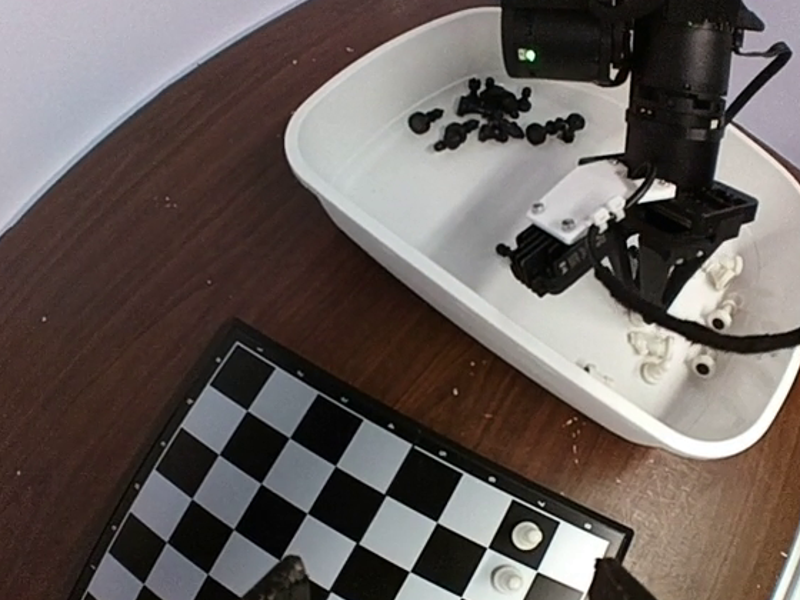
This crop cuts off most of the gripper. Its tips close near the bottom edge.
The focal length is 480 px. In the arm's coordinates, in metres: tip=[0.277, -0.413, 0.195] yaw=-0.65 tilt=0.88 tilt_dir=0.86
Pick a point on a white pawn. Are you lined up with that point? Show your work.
White pawn: pixel (526, 535)
Going straight down, the gripper lands at: (427, 567)
Offset right in the picture: about 0.054 m
Offset up in the picture: about 0.018 m
Picture right, in the arm's axes = (cos(yaw), sin(yaw)) = (cos(-0.65), sin(-0.65)) = (0.796, -0.605)
Picture up, in the arm's axes = (-sin(yaw), cos(yaw)) = (0.605, 0.796)
Move = offset right * picture right + offset up * picture up = 0.054 * (0.796, -0.605) + 0.018 * (0.605, 0.796) = (0.054, -0.018) m
Target = tip + move = (0.277, -0.413) + (0.054, -0.018) = (0.331, -0.431) m
Distance to move = sqrt(0.054^2 + (-0.018)^2) = 0.057 m
Lined up (within 0.02 m)? 0.057 >= 0.02, so no
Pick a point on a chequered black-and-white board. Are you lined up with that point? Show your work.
Chequered black-and-white board: pixel (279, 463)
Going straight down, the gripper lands at: (427, 567)
Offset right in the picture: about -0.085 m
Offset up in the picture: about 0.054 m
Picture right, in the arm's axes = (cos(yaw), sin(yaw)) = (cos(-0.65), sin(-0.65)) = (0.796, -0.605)
Picture up, in the arm's axes = (-sin(yaw), cos(yaw)) = (0.605, 0.796)
Move = offset right * picture right + offset up * picture up = -0.085 * (0.796, -0.605) + 0.054 * (0.605, 0.796) = (-0.035, 0.094) m
Target = tip + move = (0.277, -0.413) + (-0.035, 0.094) = (0.242, -0.319) m
Distance to move = sqrt((-0.035)^2 + 0.094^2) = 0.100 m
Lined up (within 0.02 m)? 0.100 >= 0.02, so no
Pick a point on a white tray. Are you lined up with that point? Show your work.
White tray: pixel (430, 213)
Going straight down, the gripper lands at: (427, 567)
Offset right in the picture: about -0.002 m
Offset up in the picture: about 0.241 m
Picture right, in the arm's axes = (cos(yaw), sin(yaw)) = (cos(-0.65), sin(-0.65)) = (0.796, -0.605)
Picture up, in the arm's axes = (-sin(yaw), cos(yaw)) = (0.605, 0.796)
Move = offset right * picture right + offset up * picture up = -0.002 * (0.796, -0.605) + 0.241 * (0.605, 0.796) = (0.144, 0.193) m
Target = tip + move = (0.277, -0.413) + (0.144, 0.193) = (0.421, -0.220) m
Distance to move = sqrt(0.144^2 + 0.193^2) = 0.241 m
Lined up (within 0.02 m)? 0.241 >= 0.02, so no
